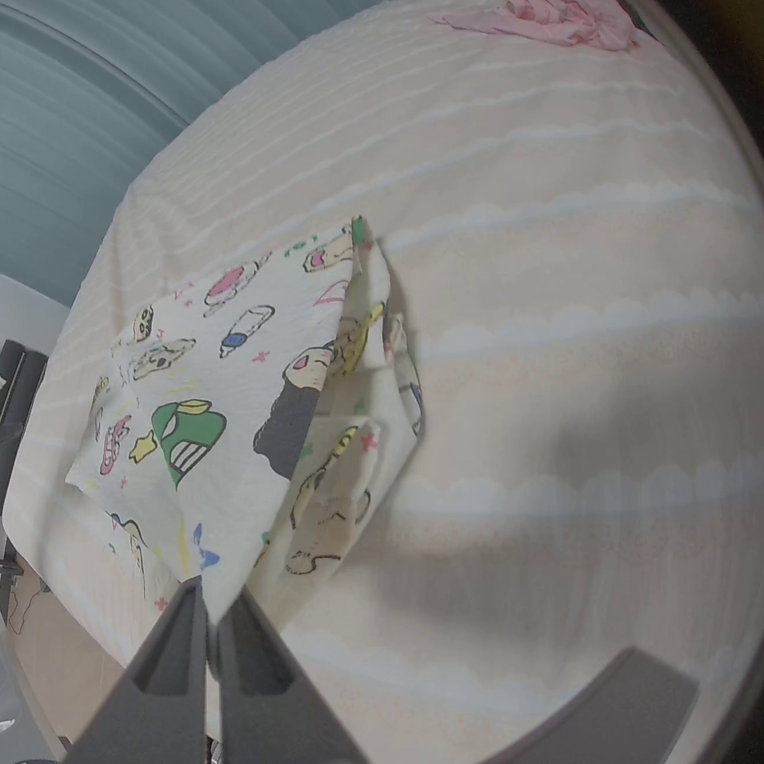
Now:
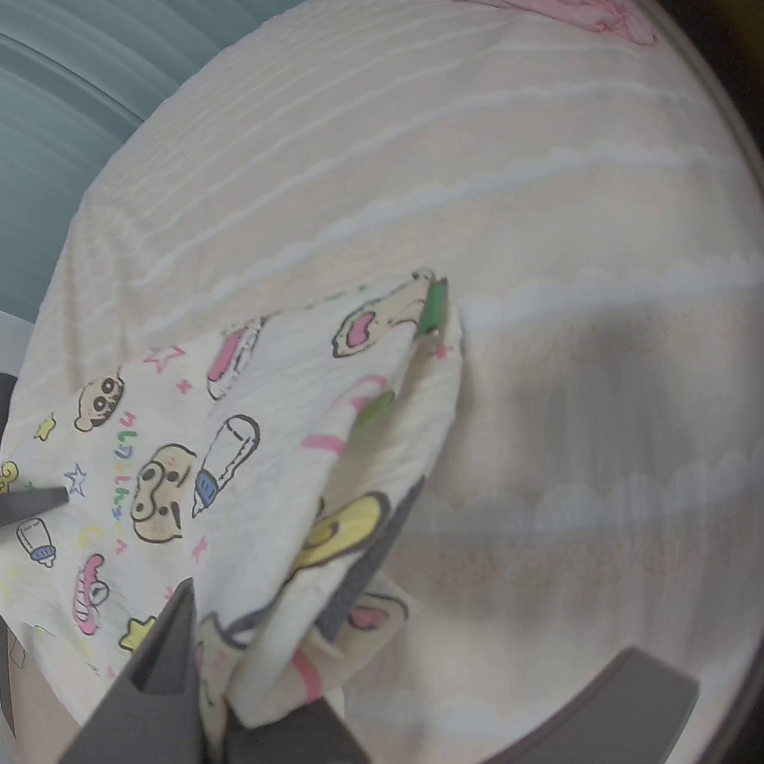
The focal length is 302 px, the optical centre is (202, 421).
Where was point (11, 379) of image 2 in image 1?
[42, 355]
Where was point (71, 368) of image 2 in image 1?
[116, 319]
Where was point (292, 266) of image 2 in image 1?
[292, 229]
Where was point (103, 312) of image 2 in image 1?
[147, 275]
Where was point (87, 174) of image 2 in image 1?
[133, 170]
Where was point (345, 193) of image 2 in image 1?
[333, 182]
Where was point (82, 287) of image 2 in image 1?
[128, 261]
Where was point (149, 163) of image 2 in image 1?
[193, 162]
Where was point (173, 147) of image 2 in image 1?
[215, 149]
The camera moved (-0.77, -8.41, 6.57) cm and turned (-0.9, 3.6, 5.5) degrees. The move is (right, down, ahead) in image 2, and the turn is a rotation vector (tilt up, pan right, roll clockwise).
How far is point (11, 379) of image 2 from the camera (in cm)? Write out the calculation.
Same point in image 1: (42, 355)
Lens distortion: too large to triangulate
Estimated depth ≈ 189.4 cm
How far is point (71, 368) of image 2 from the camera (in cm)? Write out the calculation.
Same point in image 1: (116, 319)
Lens distortion: too large to triangulate
Estimated depth ≈ 37.6 cm
